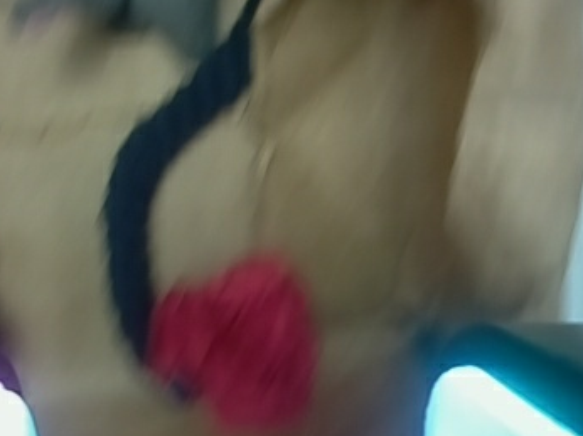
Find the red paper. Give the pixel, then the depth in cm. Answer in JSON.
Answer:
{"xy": [235, 335], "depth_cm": 17.5}

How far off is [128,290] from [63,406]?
5.5 centimetres

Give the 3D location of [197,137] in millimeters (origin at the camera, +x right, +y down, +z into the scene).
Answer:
(-34, -30, 202)

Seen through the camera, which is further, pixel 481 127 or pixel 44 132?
pixel 44 132

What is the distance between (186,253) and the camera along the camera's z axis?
0.209 metres

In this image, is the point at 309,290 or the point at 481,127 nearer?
the point at 481,127

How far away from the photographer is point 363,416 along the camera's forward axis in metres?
0.226

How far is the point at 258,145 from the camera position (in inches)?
8.19

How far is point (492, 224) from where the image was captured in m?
0.125

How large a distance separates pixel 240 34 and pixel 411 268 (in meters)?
0.109

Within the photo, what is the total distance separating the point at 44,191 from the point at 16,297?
0.041m

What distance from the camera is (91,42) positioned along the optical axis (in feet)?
0.614

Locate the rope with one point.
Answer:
(140,192)

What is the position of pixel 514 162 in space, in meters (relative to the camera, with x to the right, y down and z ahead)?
(0.046, -0.011, 0.120)

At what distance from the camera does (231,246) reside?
0.699 feet

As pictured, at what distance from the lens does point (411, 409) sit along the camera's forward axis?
227 mm

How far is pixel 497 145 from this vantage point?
0.120m

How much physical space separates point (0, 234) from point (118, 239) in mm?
45

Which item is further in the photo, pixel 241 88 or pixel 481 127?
pixel 241 88
